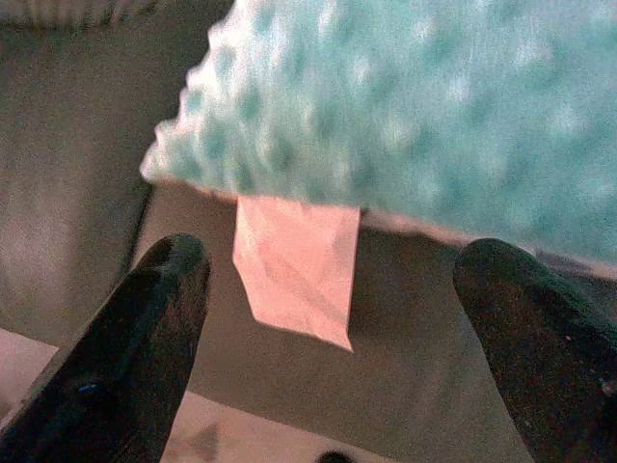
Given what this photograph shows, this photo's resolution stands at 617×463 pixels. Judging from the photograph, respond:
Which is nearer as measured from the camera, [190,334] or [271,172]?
[190,334]

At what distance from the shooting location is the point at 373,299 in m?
0.179

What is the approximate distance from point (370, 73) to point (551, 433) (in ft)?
0.308

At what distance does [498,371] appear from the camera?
0.084m

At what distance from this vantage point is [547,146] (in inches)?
3.96

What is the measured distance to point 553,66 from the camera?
0.097 metres

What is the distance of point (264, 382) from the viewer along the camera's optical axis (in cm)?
19.9

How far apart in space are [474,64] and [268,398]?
18.0 centimetres

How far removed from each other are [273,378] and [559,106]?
16.7 cm

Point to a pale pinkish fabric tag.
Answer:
(294, 271)

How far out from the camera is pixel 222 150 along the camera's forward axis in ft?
0.462

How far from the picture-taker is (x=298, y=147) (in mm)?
122

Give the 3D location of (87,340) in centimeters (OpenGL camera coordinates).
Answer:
(-3.6, -1.7, -6.1)

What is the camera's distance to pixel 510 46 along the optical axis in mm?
99

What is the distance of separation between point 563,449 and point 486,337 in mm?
28

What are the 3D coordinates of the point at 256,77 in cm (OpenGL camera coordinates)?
(-1.9, 5.1, -12.6)

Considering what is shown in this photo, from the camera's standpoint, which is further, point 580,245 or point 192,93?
point 192,93

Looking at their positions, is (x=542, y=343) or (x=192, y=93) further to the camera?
(x=192, y=93)
